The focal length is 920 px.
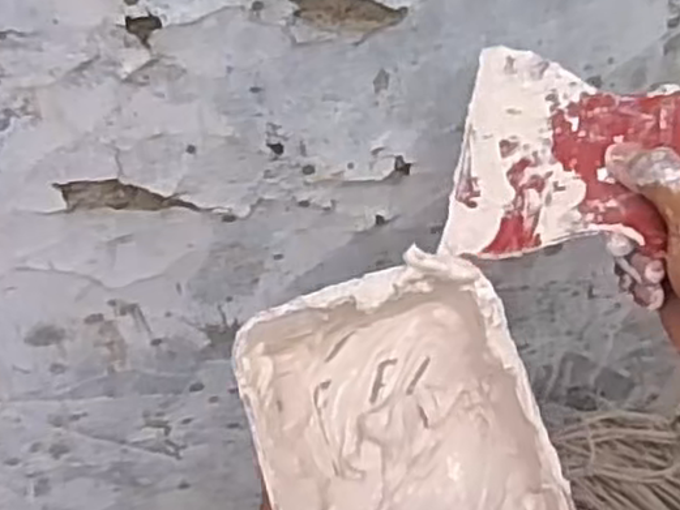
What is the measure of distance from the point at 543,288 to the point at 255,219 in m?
0.29

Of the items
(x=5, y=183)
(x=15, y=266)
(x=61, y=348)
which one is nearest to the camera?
(x=5, y=183)

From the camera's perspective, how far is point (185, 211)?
58.3 cm

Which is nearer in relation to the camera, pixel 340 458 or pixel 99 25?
pixel 340 458

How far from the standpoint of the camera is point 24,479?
2.686ft

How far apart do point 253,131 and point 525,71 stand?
0.540 feet

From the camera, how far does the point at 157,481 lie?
88.4 centimetres

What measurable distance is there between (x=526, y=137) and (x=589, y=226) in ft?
0.19

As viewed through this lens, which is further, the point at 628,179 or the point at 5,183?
the point at 5,183

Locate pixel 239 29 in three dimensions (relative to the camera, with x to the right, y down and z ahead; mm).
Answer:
(-51, -116, 473)

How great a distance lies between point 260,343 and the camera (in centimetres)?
39.6

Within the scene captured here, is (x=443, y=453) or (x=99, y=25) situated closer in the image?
(x=443, y=453)

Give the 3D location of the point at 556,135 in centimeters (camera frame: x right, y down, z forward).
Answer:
(10.5, -5.8, 43.9)

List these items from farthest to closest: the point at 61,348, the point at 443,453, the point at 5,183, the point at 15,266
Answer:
1. the point at 61,348
2. the point at 15,266
3. the point at 5,183
4. the point at 443,453

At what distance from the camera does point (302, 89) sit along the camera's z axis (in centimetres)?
52.1

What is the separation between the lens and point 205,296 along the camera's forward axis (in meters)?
0.66

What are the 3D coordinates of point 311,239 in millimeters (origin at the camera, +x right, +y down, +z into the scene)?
(-20, -11, 635)

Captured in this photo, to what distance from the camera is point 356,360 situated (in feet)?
1.36

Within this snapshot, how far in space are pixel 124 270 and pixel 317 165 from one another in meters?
0.15

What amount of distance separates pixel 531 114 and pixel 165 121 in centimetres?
20.4

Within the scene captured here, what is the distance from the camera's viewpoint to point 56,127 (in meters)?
0.50

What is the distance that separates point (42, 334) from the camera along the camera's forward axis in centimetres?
65.7

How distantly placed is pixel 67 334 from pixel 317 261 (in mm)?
184
